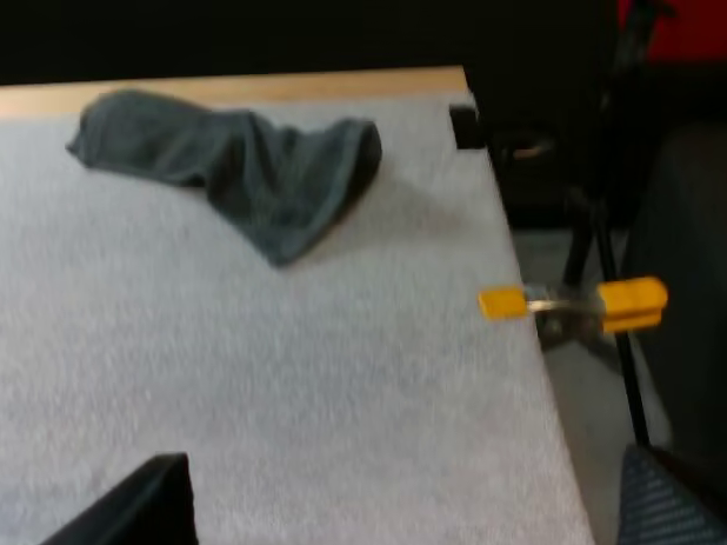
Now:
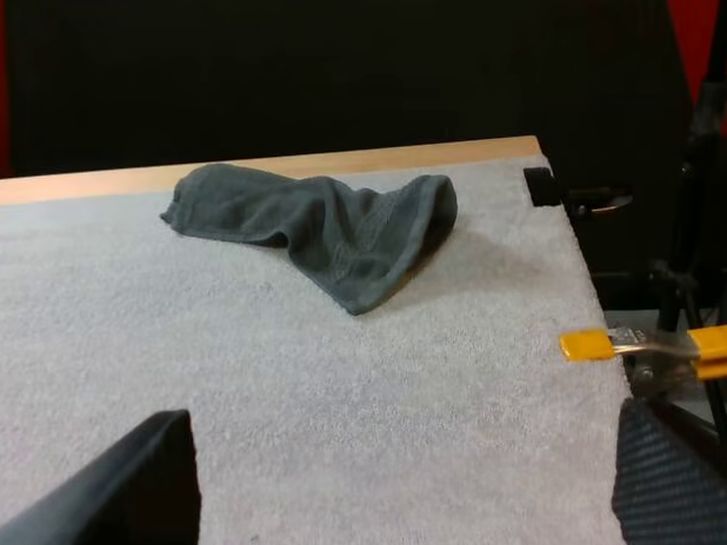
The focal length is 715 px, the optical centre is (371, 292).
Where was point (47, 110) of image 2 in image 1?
out of view
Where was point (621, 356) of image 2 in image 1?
[534, 314]
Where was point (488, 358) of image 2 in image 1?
[409, 314]
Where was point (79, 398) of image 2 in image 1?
out of view
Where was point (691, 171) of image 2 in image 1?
[610, 101]
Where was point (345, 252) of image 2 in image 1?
[267, 197]
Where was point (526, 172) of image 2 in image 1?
[452, 111]
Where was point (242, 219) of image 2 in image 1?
[157, 156]
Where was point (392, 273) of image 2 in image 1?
[315, 222]
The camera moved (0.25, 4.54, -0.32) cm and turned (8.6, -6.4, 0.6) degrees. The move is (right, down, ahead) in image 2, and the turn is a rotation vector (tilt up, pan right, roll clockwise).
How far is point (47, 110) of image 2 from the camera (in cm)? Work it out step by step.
Same point in image 1: out of view, so can't triangulate
Estimated depth ≈ 137.0 cm
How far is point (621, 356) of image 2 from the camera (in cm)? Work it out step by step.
Same point in image 1: (534, 314)
Lens distortion: small
With the camera's turn undone = (534, 314) rotated by (-8.6, 6.4, -0.6) degrees = (625, 423)
Shift in y = 423 - 356 = 67 px
Pixels from centre = 423 - 292 = 131 px
Depth = (focal length × move down - pixels from centre × move ahead) / shift = (715 × 4.54 - 131 × (-0.32)) / 67 = (3246.1 - (-41.92)) / 67 = 3288.02 / 67 = 49.1 cm
